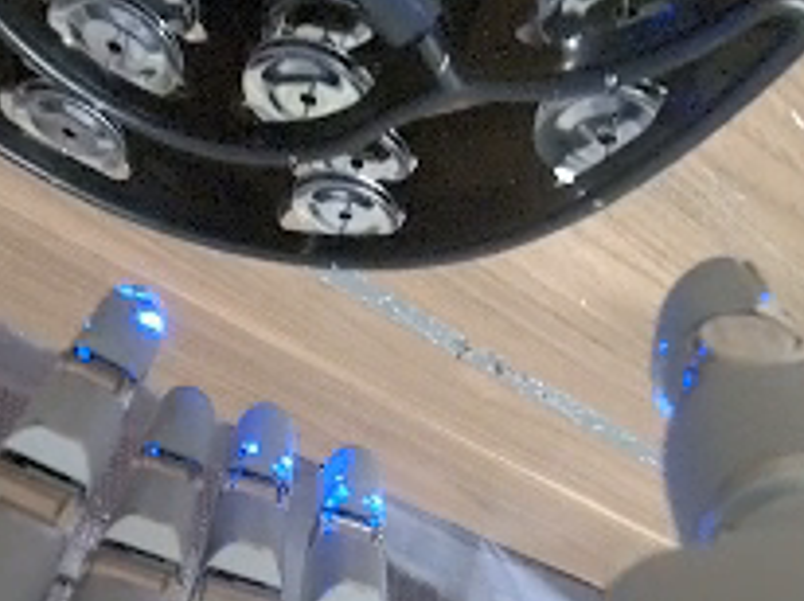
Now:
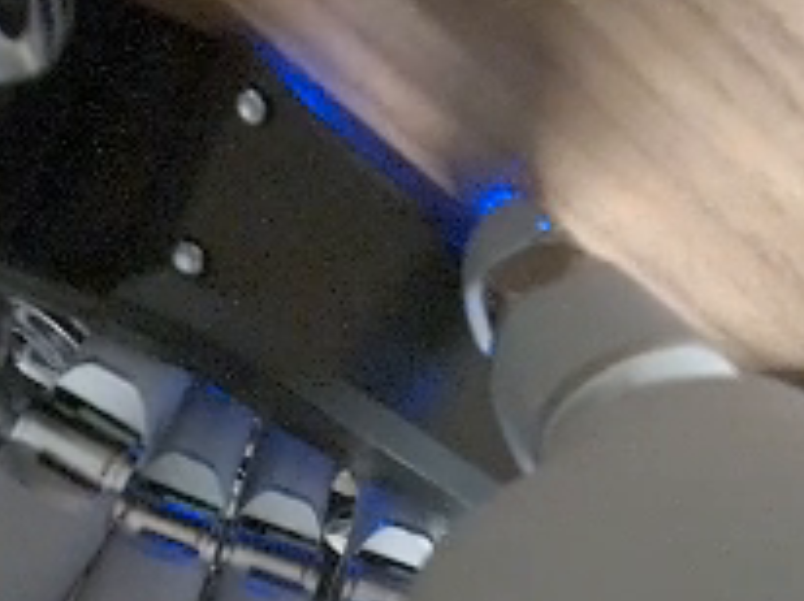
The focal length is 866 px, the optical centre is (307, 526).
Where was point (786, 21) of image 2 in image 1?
out of view
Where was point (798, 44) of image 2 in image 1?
out of view
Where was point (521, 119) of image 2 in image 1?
out of view
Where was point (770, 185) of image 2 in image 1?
out of view
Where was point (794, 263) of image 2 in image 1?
out of view
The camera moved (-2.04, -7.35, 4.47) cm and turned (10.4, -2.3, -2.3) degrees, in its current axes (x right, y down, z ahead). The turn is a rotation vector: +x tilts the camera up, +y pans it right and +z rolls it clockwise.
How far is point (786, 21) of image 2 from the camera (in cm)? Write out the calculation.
Match in image 1: out of view, so can't triangulate
Estimated depth ≈ 9.7 cm
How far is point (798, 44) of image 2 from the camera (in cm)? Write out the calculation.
Match in image 1: out of view, so can't triangulate
Estimated depth ≈ 9.9 cm
